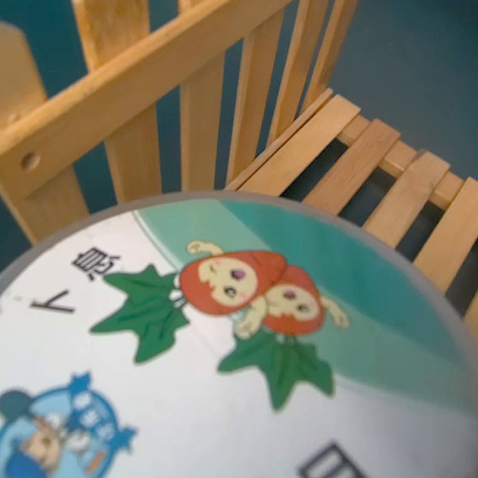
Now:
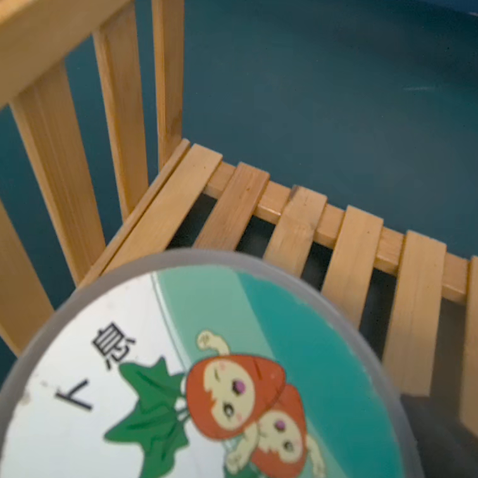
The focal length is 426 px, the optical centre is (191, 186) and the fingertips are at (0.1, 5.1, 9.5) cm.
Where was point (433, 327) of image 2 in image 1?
out of view
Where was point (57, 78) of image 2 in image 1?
[277, 20]
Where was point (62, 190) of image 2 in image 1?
[250, 105]
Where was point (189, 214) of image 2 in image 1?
[322, 153]
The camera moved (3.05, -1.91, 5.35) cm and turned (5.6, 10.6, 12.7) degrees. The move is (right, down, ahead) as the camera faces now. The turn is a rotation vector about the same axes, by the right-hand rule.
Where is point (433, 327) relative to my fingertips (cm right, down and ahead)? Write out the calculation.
Match in image 1: out of view, so can't triangulate
Depth by eye ≈ 19.1 cm
Right of the camera ≈ 10.9 cm
Down from the camera ≈ 5.9 cm
From the fingertips = (right, down, depth) - fingertips = (10.9, 5.9, 19.1) - (0.1, 5.1, 9.5) = (10.8, 0.8, 9.6) cm
Would closing now pinch that exact spot? no
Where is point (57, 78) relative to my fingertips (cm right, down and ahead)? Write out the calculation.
Match in image 1: (277, 20)
Lens distortion: small
Corrected for the turn = (277, 20) rotated by (-5.6, -10.6, -12.7) degrees = (164, 62)
Shift in x = 164 - 57 = 107 px
Pixels from centre = 164 - 191 = -27 px
Depth = (focal length * move right - pixels from centre * move ahead) / shift = (426 * 3.05 - (-27) * 5.35) / 107 = (1299.3 - (-144.45)) / 107 = 1443.75 / 107 = 13.5 cm
Right of the camera ≈ -4.3 cm
Down from the camera ≈ -3.2 cm
From the fingertips = (right, down, depth) - fingertips = (-4.3, -3.2, 13.5) - (0.1, 5.1, 9.5) = (-4.4, -8.3, 4.0) cm
Would closing now pinch that exact spot? no
